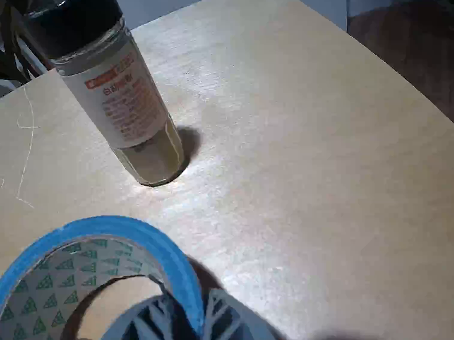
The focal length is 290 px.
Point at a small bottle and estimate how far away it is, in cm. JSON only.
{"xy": [81, 32], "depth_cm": 11.2}
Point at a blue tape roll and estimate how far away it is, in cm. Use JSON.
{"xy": [185, 286], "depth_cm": 10.0}
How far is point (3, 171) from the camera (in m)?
0.278
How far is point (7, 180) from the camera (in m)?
0.266
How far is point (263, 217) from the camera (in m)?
0.159
